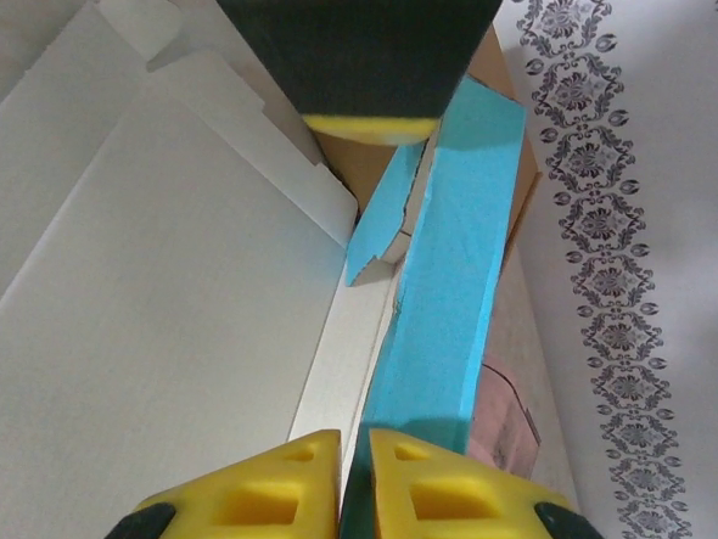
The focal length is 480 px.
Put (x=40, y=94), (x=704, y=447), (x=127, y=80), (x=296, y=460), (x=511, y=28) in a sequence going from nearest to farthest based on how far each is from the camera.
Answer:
1. (x=296, y=460)
2. (x=40, y=94)
3. (x=127, y=80)
4. (x=511, y=28)
5. (x=704, y=447)

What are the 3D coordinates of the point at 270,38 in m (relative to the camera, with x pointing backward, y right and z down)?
(-0.102, -0.019, -0.050)

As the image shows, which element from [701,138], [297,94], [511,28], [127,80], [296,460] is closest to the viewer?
[296,460]

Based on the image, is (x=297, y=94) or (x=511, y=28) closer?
(x=297, y=94)

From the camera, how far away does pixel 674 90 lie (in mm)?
368

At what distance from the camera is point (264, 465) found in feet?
0.24

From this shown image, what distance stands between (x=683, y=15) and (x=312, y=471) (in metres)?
0.43

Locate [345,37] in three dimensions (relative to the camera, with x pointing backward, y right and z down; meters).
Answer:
(-0.098, -0.003, -0.048)

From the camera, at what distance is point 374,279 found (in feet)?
0.84

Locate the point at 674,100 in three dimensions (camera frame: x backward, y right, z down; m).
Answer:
(-0.371, 0.245, -0.131)

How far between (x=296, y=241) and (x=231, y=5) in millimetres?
140

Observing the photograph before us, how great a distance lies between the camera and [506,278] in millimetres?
434

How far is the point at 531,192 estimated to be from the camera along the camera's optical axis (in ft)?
1.14

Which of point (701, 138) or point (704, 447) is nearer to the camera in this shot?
point (701, 138)

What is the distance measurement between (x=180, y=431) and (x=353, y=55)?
5.71 inches

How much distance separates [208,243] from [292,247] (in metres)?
0.05

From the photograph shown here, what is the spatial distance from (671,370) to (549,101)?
28.0 cm

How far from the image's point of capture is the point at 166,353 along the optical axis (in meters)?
0.17

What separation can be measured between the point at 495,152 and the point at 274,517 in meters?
0.11

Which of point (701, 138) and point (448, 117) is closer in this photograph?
point (448, 117)

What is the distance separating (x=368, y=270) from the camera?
25.6 cm

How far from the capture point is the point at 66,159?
0.15m

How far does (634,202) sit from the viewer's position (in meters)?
0.41
